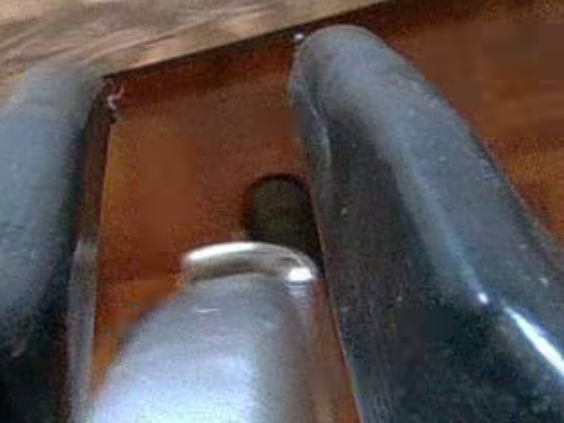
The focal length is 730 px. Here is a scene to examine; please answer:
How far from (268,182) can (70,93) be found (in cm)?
60.6

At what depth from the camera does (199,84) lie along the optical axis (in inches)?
26.65

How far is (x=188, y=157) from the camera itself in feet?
2.256

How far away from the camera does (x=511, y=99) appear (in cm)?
67.8

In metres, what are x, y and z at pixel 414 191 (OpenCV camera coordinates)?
(0.011, -0.002, 0.064)

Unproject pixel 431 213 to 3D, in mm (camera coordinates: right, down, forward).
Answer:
(12, 0, 62)

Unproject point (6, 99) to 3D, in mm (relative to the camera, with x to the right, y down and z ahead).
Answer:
(-30, -12, 73)

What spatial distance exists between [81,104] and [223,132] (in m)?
0.615

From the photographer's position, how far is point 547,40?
0.669 metres

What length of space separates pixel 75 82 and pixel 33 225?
24 millimetres

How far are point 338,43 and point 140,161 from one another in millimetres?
626

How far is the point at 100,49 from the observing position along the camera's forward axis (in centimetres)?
42.3

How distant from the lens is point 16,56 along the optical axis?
1.311ft

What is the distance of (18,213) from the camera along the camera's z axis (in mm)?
59

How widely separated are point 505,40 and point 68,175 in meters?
0.663

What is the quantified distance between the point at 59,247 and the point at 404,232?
30 millimetres

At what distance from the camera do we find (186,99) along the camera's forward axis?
0.679 m

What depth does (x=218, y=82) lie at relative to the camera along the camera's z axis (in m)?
0.676
